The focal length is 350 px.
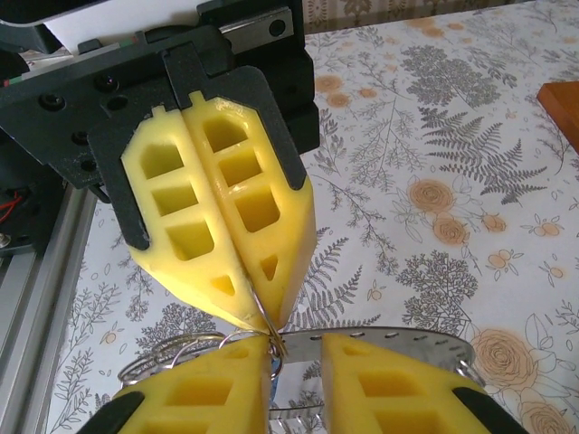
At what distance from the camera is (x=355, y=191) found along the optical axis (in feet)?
1.109

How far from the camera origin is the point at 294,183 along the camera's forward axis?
0.095m

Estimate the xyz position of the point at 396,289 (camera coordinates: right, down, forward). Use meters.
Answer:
(0.080, 0.056, 0.272)

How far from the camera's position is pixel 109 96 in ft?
0.347

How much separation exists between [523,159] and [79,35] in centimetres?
37.9

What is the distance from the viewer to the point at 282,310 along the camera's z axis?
0.306 ft

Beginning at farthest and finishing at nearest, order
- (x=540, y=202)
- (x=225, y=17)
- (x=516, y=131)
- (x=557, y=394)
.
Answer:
1. (x=516, y=131)
2. (x=540, y=202)
3. (x=557, y=394)
4. (x=225, y=17)

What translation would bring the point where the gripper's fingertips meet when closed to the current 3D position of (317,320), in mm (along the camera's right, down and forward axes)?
(18, 41, 168)

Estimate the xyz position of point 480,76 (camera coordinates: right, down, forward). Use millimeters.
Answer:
(239, -177, 442)

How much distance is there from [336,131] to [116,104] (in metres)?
0.311

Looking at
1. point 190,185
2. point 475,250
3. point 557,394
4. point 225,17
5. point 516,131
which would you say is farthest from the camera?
point 516,131

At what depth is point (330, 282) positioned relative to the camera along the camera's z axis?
0.280m

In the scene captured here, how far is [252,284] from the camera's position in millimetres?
90

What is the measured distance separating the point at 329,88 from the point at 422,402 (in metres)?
0.438

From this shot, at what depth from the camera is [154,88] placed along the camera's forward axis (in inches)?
4.16

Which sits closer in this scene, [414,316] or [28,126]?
[28,126]

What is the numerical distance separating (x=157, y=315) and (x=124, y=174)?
20.9 centimetres

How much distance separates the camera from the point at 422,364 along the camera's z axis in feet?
0.235

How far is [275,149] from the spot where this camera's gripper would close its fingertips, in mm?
54

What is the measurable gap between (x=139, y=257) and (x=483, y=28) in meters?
0.611

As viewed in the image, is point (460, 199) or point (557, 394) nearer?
point (557, 394)

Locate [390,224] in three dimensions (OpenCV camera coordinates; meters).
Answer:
(0.086, 0.007, 0.310)

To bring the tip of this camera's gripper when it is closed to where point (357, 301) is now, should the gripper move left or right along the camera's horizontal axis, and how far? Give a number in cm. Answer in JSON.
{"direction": "right", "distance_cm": 4.9}

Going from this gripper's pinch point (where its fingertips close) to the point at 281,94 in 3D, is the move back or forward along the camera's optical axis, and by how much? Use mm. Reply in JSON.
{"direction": "forward", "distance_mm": 46}

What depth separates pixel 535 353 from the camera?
0.235 meters

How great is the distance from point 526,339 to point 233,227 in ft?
0.806
